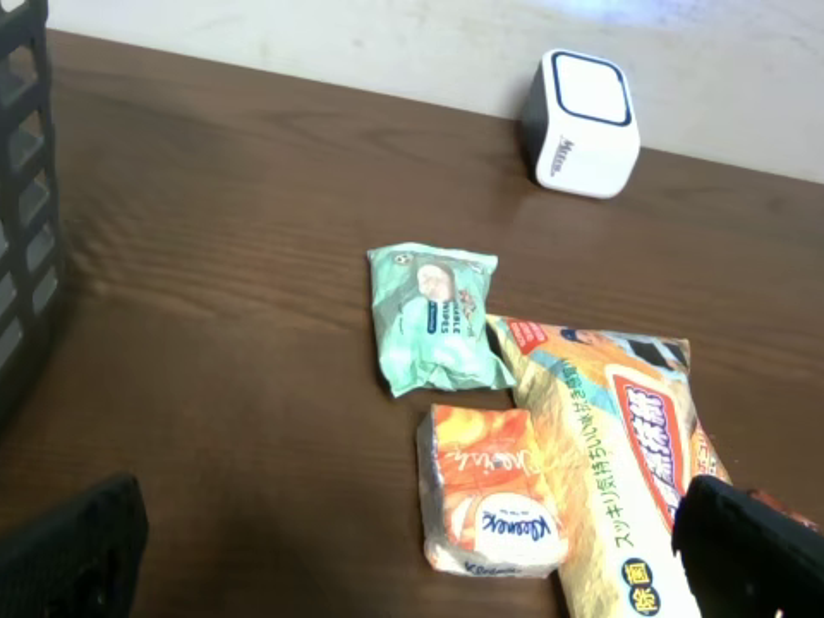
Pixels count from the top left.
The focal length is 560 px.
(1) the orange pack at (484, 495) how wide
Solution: I'd say 55 millimeters.
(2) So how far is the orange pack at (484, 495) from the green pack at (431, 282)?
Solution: Around 127 millimeters, point to point.
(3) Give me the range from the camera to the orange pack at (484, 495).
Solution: Approximately 234 millimeters.
